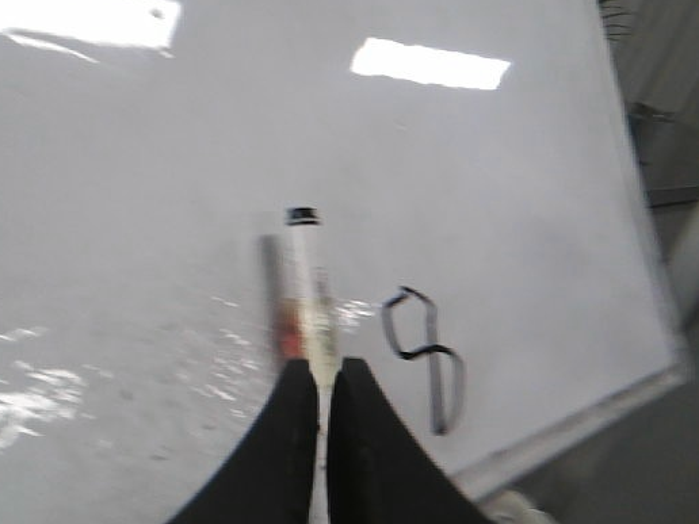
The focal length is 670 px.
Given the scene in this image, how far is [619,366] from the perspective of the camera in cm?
56.7

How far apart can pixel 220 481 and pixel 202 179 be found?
244 millimetres

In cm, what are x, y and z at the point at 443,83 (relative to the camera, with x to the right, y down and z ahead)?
(6.4, -12.2, 45.1)

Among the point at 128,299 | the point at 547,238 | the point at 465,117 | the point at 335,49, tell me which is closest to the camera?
the point at 128,299

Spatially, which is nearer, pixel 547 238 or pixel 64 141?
pixel 64 141

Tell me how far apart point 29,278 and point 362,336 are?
6.93 inches

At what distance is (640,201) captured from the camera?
648mm

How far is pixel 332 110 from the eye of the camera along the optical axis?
373 millimetres

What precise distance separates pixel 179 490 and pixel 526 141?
0.364 meters

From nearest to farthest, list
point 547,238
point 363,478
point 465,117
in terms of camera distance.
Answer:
point 363,478
point 465,117
point 547,238

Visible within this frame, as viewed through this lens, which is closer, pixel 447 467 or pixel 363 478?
pixel 363 478

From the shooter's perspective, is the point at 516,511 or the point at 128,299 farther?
the point at 516,511

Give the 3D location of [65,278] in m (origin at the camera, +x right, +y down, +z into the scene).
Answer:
(-0.110, 0.006, 0.258)

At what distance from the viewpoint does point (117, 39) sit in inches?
11.16

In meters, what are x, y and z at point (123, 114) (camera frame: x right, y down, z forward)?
(-0.097, -0.064, 0.282)

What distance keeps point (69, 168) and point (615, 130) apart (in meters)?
0.525

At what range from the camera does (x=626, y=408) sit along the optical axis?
21.90 inches

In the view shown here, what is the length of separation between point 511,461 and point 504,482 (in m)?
0.017

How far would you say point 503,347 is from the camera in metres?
0.456

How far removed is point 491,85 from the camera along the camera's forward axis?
0.493 m

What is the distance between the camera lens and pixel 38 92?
0.257m

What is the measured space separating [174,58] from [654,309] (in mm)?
507

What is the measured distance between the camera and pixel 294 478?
7.8 cm
